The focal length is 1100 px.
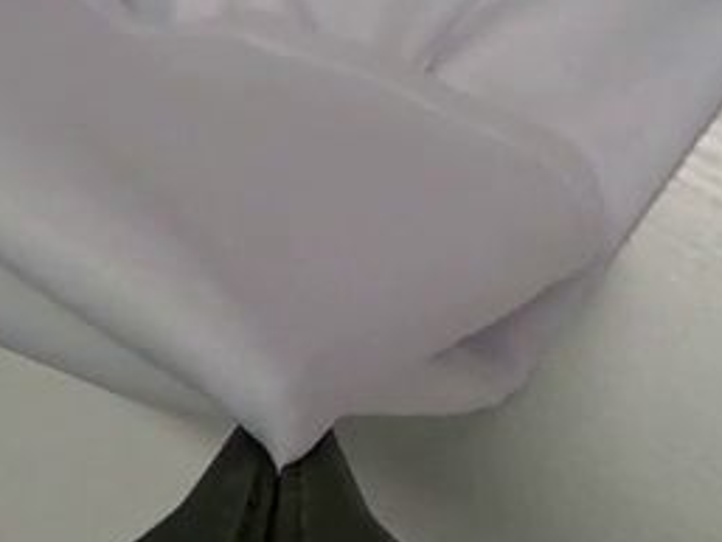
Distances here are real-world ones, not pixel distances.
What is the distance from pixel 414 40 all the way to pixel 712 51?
0.081 m

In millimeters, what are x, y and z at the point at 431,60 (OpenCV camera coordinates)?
(20, -59, 315)

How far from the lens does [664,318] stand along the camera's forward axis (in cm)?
29.2

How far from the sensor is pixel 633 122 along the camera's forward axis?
29.8 centimetres

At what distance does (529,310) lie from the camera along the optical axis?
297mm

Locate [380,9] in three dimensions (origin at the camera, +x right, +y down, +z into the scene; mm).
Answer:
(5, -75, 320)

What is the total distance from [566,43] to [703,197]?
56 mm

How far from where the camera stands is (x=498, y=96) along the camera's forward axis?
309 mm

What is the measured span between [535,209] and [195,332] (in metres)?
0.162

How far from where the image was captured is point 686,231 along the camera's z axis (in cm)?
29.2

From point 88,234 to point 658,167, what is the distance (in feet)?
0.616

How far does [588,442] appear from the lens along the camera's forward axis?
295 millimetres

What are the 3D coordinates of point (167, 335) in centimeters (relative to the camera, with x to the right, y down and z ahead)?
(-2.5, 0.8, 13.9)

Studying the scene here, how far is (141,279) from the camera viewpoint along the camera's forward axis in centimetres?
14.3

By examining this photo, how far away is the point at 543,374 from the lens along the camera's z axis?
30.0 cm

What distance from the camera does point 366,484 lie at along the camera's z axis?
313 mm

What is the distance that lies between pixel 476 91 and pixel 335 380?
18.6 cm

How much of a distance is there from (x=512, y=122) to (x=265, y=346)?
0.606 feet
